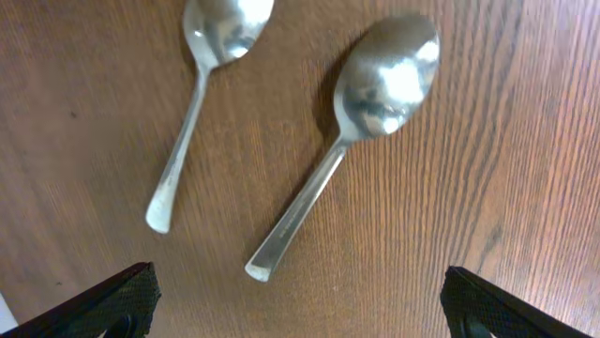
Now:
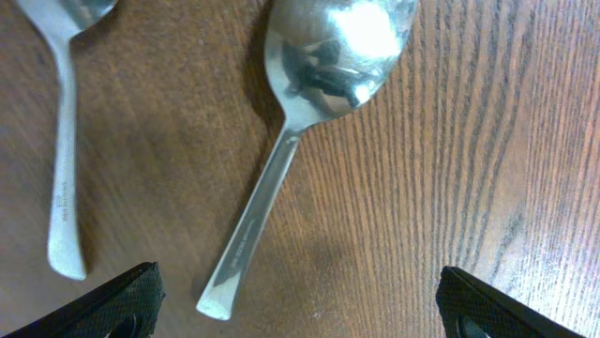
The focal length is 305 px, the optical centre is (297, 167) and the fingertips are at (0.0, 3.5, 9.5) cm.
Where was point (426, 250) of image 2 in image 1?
[426, 246]
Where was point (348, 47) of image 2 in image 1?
[388, 93]
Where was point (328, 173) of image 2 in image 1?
[361, 177]
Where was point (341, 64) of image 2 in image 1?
[382, 103]
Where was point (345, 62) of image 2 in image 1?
[385, 102]
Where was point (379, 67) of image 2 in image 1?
[406, 107]
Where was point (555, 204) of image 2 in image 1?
[526, 223]
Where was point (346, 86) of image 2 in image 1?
[383, 118]
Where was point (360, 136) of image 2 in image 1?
[388, 153]
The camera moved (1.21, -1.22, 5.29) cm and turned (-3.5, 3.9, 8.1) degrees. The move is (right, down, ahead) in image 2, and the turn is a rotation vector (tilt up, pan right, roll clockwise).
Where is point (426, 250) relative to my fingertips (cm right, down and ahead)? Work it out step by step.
In image 1: (426, 246)
Lens distortion: small
Without the rotation = (426, 246) rotated by (3.5, -3.9, -8.1) degrees = (409, 208)
Parallax in y = 208 - 250 = -42 px
Pixels from centre = 208 - 167 = 41 px
Depth = (focal length · move down - pixels from centre · move ahead) / parallax = (305 · (-1.22) - 41 · 5.29) / (-42) = (-372.1 - 216.89) / (-42) = -588.99 / (-42) = 14.0 cm
Right of the camera = (x - centre x) · depth / focal length = (426 - 297) · 14.0 / 305 = 5.9 cm
Down from the camera = (y - centre y) · depth / focal length = (250 - 167) · 14.0 / 305 = 3.8 cm
Offset = (right, down, depth) - fingertips = (5.9, 3.8, 14.0) - (0.0, 3.5, 9.5) = (5.9, 0.3, 4.5) cm
Would the fingertips close on that exact spot? no
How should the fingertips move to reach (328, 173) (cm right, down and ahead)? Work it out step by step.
In image 1: (361, 177)
Lens distortion: small
Without the rotation = (361, 177) rotated by (3.5, -3.9, -8.1) degrees = (339, 151)
Parallax in y = 151 - 173 = -22 px
Pixels from centre = 151 - 167 = -16 px
Depth = (focal length · move down - pixels from centre · move ahead) / parallax = (305 · (-1.22) - (-16) · 5.29) / (-22) = (-372.1 - (-84.64)) / (-22) = -287.46 / (-22) = 13.1 cm
Right of the camera = (x - centre x) · depth / focal length = (328 - 297) · 13.1 / 305 = 1.3 cm
Down from the camera = (y - centre y) · depth / focal length = (173 - 167) · 13.1 / 305 = 0.3 cm
Offset = (right, down, depth) - fingertips = (1.3, 0.3, 13.1) - (0.0, 3.5, 9.5) = (1.3, -3.2, 3.6) cm
Would the fingertips close on that exact spot? no
